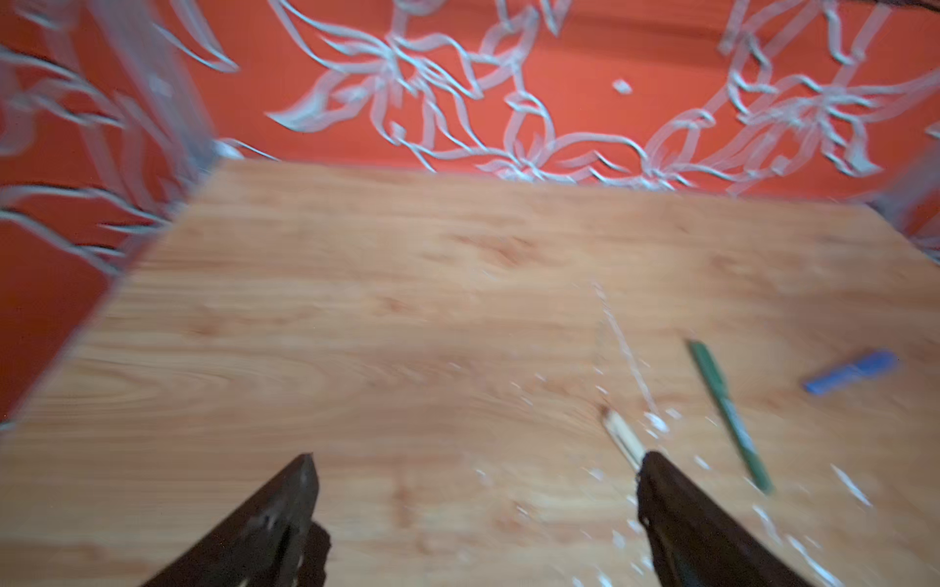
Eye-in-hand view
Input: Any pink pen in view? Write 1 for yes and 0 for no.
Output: 0
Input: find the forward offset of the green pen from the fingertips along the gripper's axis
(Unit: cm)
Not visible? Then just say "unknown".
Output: 17.2cm
